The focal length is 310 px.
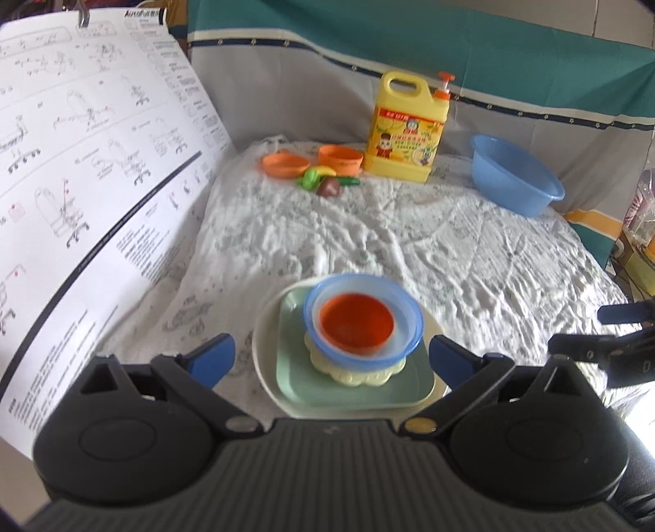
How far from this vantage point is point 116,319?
279 millimetres

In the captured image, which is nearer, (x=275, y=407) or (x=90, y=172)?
(x=275, y=407)

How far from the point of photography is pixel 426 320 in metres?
0.304

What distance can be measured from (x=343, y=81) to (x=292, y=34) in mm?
178

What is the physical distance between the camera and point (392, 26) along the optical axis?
1.781 feet

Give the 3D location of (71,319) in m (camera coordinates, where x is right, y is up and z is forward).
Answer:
(-0.272, -0.060, 0.228)

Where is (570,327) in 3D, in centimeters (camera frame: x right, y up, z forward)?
(36.3, -9.8, 34.4)

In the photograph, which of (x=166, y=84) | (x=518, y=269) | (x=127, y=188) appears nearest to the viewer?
(x=127, y=188)

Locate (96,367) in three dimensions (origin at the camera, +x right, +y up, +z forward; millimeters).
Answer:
(-76, -34, 73)

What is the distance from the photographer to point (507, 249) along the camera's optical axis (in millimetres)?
485

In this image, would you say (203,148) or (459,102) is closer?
(203,148)

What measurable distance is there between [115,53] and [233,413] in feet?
2.097

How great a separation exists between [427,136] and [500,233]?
0.802 ft

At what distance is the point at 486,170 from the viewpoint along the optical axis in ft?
1.949

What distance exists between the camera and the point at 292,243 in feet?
1.338

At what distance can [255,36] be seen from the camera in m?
0.581

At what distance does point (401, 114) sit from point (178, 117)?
0.443 m

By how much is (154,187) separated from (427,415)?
18.33 inches

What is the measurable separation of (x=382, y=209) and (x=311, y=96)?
378 millimetres

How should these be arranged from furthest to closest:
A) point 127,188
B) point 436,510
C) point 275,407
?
point 127,188
point 275,407
point 436,510

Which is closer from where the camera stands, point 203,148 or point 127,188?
point 127,188

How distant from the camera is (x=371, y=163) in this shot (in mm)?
615

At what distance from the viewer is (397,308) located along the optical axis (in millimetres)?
272
